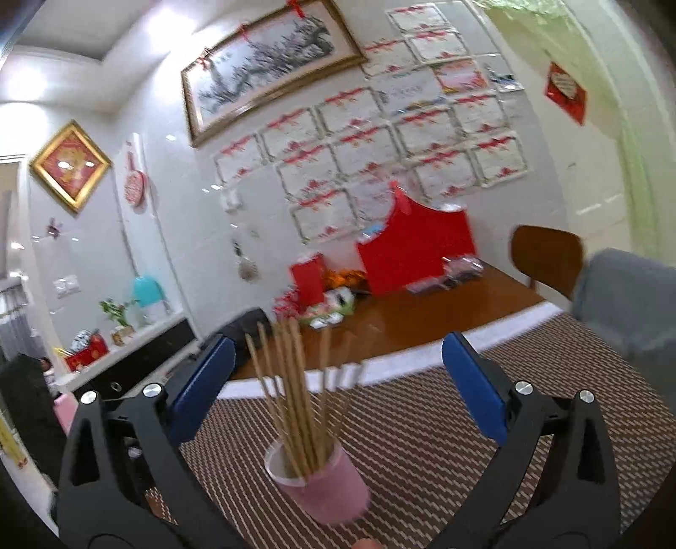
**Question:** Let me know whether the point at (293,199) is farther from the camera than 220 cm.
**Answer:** no

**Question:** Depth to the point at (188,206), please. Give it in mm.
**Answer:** roughly 1208 mm

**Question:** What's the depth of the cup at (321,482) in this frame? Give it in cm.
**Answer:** roughly 17.2 cm

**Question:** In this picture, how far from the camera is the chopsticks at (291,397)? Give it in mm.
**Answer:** roughly 251 mm

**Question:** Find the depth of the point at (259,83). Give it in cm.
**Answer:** roughly 100.4 cm

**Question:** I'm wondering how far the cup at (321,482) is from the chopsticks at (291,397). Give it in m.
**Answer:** roughly 0.101 m

